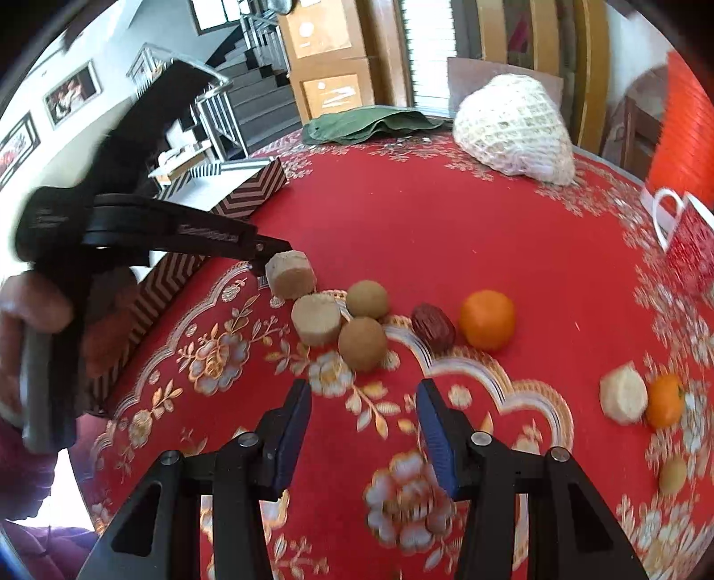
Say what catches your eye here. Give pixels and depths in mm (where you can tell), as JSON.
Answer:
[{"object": "orange", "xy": [487, 319], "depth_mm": 128}, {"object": "small yellow fruit", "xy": [672, 478]}, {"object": "brown round fruit", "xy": [362, 342], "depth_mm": 136}]

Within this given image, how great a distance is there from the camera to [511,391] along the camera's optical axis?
0.13 meters

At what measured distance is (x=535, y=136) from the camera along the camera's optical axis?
0.20 meters

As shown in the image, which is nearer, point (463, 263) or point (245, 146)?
point (463, 263)

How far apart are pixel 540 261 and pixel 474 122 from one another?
0.19 m

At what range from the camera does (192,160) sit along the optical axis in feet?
5.56

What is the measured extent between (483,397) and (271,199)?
285mm

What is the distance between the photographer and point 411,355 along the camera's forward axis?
0.491 ft

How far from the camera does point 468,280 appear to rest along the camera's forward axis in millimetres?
174

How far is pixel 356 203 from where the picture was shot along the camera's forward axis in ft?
0.81

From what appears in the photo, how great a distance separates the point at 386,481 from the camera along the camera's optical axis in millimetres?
113

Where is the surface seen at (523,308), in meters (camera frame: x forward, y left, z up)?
(0.154, -0.106, 0.005)

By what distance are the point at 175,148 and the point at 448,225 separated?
3119 millimetres

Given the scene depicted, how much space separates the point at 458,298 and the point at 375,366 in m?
0.07

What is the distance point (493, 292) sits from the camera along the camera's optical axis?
13.4 cm

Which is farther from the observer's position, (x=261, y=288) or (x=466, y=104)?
(x=466, y=104)

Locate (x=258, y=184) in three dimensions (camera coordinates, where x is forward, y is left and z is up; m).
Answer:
(0.255, 0.107, 0.142)

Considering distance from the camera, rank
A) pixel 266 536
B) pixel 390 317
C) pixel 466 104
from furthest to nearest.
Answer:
pixel 466 104 > pixel 390 317 > pixel 266 536
